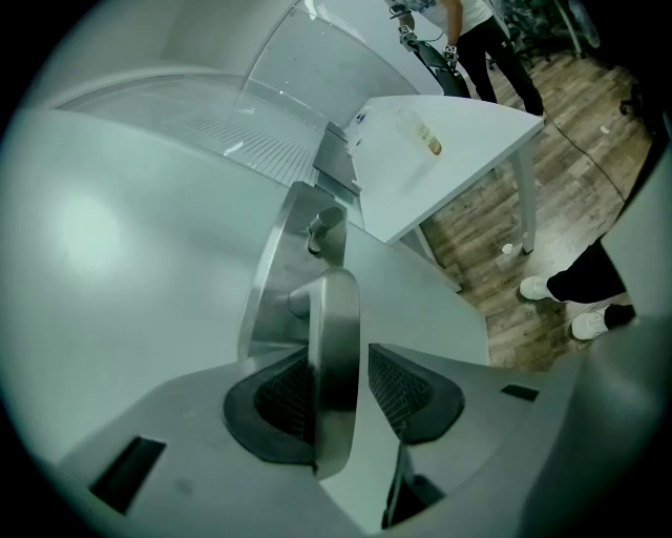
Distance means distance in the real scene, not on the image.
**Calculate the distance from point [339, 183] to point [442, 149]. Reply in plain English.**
Point [339, 183] and point [442, 149] sit about 37.9 cm from each other.

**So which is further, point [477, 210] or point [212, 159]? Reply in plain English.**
Of point [477, 210] and point [212, 159], the more distant from the viewpoint is point [477, 210].

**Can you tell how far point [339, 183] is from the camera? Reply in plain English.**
Point [339, 183] is at a depth of 58.1 cm.

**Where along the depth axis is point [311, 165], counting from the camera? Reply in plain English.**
The camera is separated from point [311, 165] by 65.2 cm.

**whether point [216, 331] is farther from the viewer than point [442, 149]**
No.

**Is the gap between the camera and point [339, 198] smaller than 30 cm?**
No.

